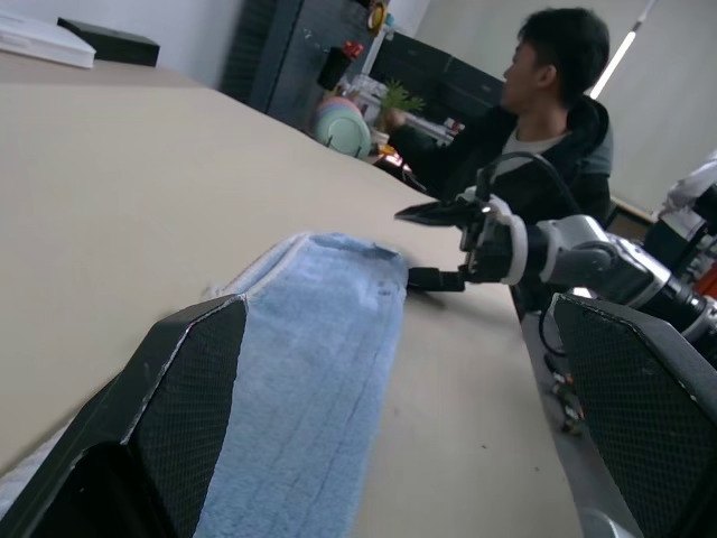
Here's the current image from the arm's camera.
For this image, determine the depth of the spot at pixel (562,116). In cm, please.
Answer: 91.2 cm
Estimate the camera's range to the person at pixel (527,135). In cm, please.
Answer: 94.5 cm
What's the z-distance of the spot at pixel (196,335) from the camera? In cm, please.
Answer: 7.5 cm
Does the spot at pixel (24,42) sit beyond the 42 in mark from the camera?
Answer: no
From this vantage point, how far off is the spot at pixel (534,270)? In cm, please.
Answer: 38.3 cm
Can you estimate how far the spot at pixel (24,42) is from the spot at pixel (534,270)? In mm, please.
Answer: 634 mm
